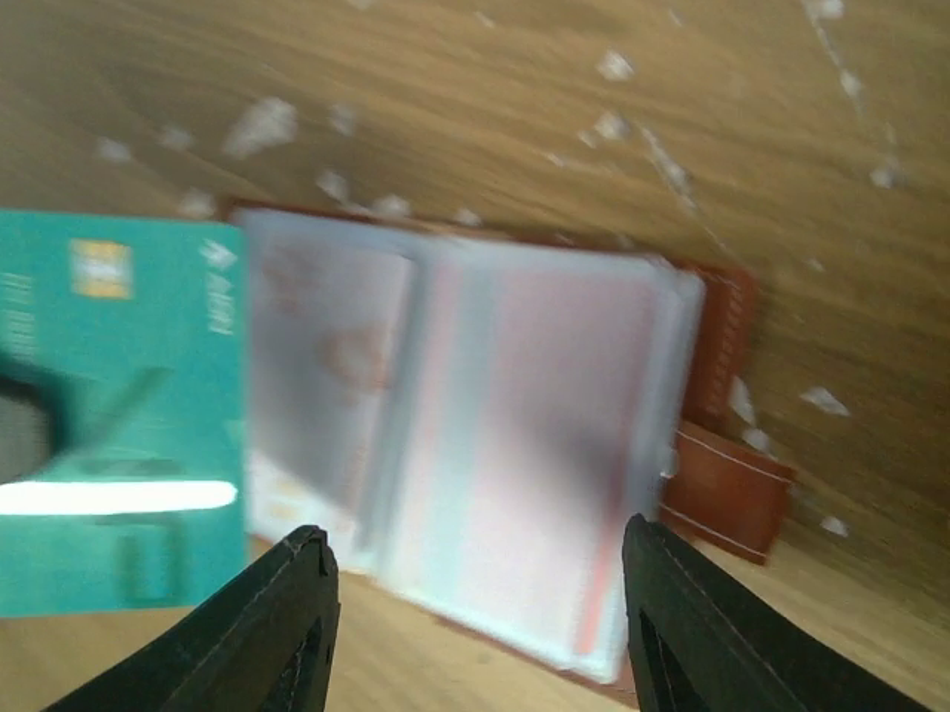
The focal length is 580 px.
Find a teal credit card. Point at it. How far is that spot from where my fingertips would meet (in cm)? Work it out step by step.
Where the fingertips would meet: at (480, 557), depth ≈ 9.6 cm
Teal credit card: at (123, 310), depth ≈ 11.7 cm
Forward = object depth - fingertip depth = 11.7 - 9.6 = 2.1 cm
Right of the fingertips ≈ -7.2 cm
Down from the fingertips ≈ -4.3 cm
Distance = sqrt(forward^2 + right^2 + down^2) = sqrt(2.1^2 + (-7.2)^2 + (-4.3)^2) = 8.6 cm
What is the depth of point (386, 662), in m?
0.166
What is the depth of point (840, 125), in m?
0.123
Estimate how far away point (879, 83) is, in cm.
12.1
